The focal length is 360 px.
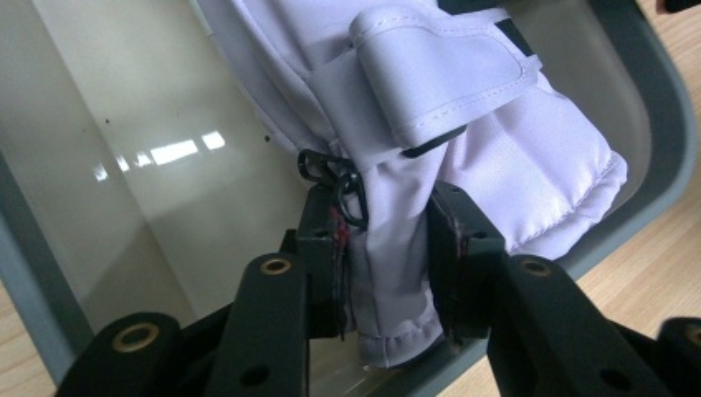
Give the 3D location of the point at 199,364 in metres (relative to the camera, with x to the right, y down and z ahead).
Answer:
(-0.026, 0.029, 0.062)

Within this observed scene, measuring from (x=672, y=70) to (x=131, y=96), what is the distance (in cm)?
21.7

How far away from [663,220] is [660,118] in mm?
140

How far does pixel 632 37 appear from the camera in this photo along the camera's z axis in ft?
0.42

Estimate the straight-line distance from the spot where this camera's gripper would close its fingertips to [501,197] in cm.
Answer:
4.0

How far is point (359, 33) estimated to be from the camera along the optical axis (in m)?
0.08

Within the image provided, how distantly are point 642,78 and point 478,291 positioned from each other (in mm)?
117

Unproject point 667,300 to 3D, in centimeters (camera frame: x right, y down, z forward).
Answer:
(19.2, 6.1, 21.6)

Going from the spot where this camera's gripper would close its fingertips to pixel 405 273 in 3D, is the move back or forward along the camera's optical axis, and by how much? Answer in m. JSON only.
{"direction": "back", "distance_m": 0.022}

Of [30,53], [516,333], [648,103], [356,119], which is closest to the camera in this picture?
[516,333]

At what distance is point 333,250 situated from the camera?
0.254 feet

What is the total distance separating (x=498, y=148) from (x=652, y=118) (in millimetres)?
62

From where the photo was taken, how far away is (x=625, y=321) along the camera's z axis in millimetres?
206

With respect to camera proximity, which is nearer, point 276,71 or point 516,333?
point 516,333

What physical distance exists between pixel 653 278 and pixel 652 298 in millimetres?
12

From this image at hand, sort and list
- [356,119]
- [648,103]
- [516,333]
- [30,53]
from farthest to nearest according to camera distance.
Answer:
[30,53], [648,103], [356,119], [516,333]

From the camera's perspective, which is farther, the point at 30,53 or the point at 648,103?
the point at 30,53

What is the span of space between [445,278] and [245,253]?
0.11 meters

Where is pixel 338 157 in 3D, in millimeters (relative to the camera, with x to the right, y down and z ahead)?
(-3, -11, 95)

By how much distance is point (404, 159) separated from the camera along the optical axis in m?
0.09

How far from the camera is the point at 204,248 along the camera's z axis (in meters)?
0.16

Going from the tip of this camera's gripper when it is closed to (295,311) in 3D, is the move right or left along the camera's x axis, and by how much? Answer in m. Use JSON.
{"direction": "left", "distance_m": 0.019}

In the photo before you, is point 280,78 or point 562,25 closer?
point 280,78

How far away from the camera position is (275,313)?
0.06m

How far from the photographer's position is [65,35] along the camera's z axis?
0.16m

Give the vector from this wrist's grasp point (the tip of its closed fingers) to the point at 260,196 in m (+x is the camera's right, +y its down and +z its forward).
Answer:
(-0.052, -0.009, 0.057)

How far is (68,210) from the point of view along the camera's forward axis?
0.14m
